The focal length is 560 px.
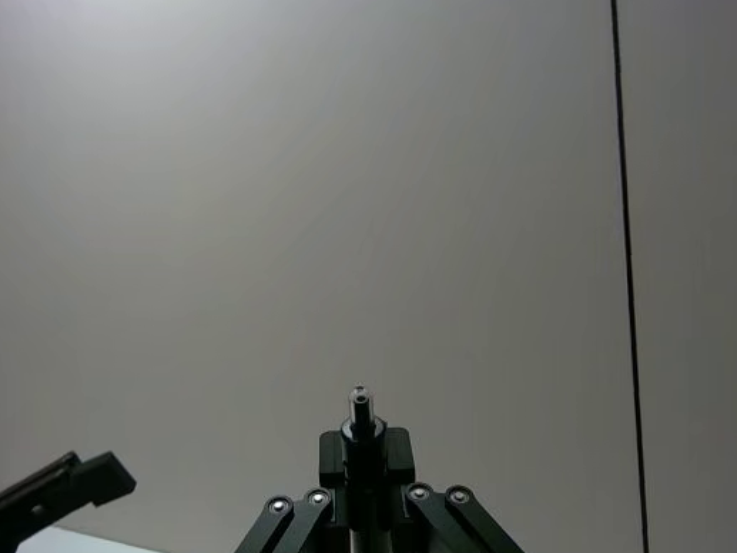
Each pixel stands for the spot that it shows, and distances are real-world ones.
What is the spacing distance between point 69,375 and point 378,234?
533mm

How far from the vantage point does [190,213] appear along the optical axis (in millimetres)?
646

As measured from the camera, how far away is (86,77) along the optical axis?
2.225ft

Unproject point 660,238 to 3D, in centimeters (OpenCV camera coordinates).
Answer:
(22.9, -3.0, 44.5)

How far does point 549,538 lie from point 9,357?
805 millimetres

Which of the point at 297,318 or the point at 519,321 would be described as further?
the point at 297,318

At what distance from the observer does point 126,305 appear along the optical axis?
0.715 metres

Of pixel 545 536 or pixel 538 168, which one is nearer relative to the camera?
pixel 538 168

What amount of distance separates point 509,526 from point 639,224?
306 mm

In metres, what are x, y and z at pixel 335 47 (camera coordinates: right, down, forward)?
(-0.032, -0.220, 0.538)

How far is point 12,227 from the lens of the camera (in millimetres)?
790

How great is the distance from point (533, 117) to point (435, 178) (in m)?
0.099

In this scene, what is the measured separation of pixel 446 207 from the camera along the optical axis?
518 mm

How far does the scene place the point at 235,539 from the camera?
0.699m

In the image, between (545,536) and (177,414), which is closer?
(545,536)

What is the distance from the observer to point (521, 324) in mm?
504

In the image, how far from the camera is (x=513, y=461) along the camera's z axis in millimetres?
526

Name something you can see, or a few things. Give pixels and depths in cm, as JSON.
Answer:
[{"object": "black pen", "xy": [361, 414], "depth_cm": 15.5}]
